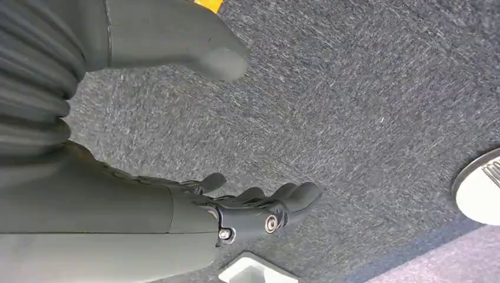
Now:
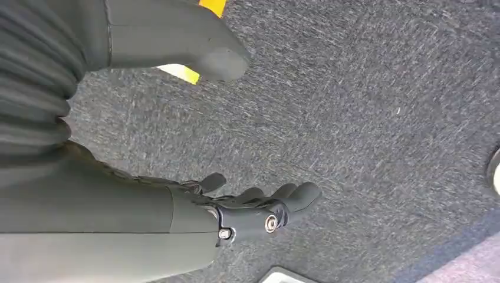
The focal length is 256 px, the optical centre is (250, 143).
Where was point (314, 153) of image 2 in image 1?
[297, 150]
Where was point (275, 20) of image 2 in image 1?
[276, 14]
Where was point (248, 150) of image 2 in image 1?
[233, 139]
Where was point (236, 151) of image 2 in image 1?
[221, 138]
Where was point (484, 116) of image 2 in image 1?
[458, 135]
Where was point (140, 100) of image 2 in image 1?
[129, 75]
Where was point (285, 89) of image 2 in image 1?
[277, 84]
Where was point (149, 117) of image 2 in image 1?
[137, 93]
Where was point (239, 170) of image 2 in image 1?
[222, 156]
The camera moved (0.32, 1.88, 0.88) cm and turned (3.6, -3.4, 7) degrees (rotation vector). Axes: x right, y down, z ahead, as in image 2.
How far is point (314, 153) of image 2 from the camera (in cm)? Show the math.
In image 1: (297, 150)
Lens distortion: small
Corrected for the turn = (297, 150) rotated by (-3.6, 3.4, -7) degrees = (315, 159)
Disparity in y = 159 - 153 = 6 px, too small to triangulate
Depth by eye ≈ 76.8 cm
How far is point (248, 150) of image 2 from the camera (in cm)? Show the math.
In image 1: (233, 139)
Lens distortion: small
Corrected for the turn = (233, 139) rotated by (-3.6, 3.4, -7) degrees = (249, 156)
Disparity in y = 156 - 150 = 6 px, too small to triangulate
Depth by eye ≈ 79.0 cm
